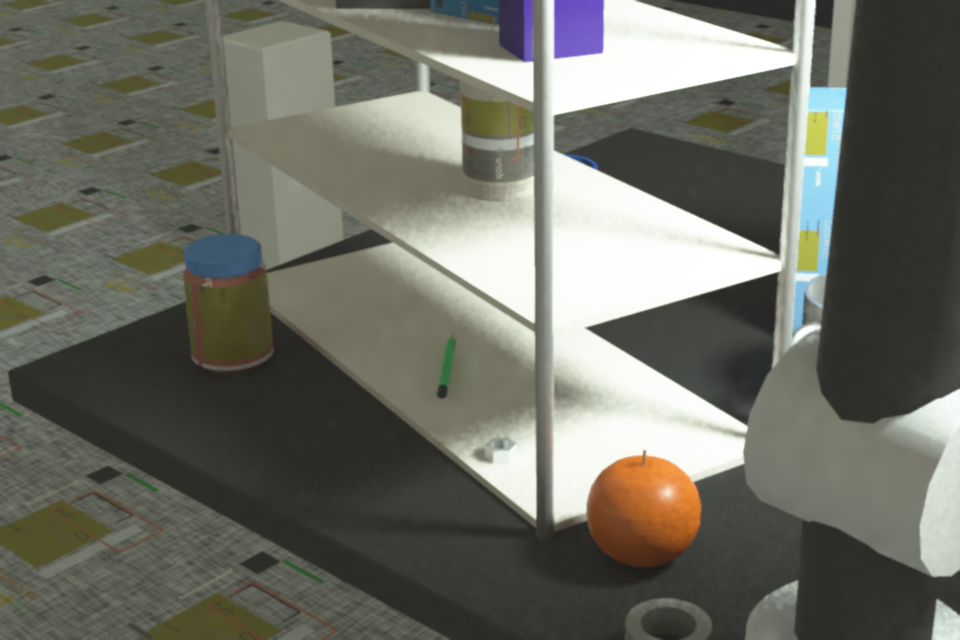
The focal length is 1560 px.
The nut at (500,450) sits 1.08 metres from the camera.
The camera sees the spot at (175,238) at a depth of 3.14 metres.
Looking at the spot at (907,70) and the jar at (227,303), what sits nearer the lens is the spot at (907,70).
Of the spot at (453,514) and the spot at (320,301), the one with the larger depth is the spot at (320,301).
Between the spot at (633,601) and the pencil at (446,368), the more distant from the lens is the pencil at (446,368).
